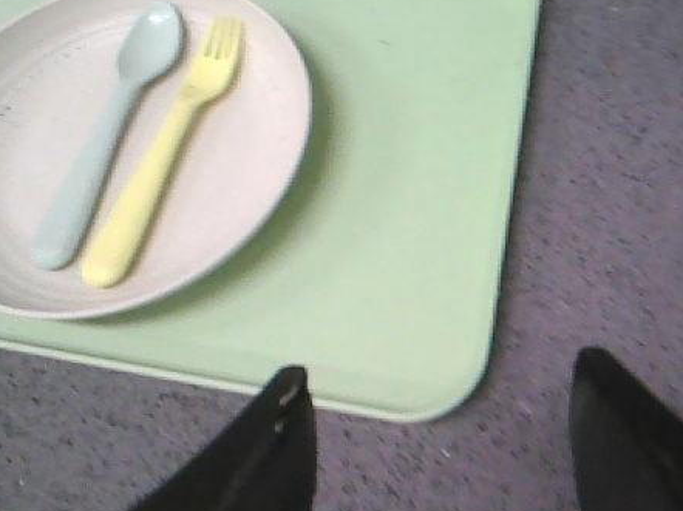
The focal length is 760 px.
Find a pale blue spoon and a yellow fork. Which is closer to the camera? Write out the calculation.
Pale blue spoon: pixel (152, 47), depth ≈ 42.6 cm
Yellow fork: pixel (110, 255), depth ≈ 35.6 cm
Comparison: 35.6 < 42.6
Closer: yellow fork
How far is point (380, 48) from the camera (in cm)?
41.9
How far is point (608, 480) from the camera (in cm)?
9.5
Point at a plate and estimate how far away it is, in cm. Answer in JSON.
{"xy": [25, 99], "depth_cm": 41.7}
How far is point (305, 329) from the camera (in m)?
0.339
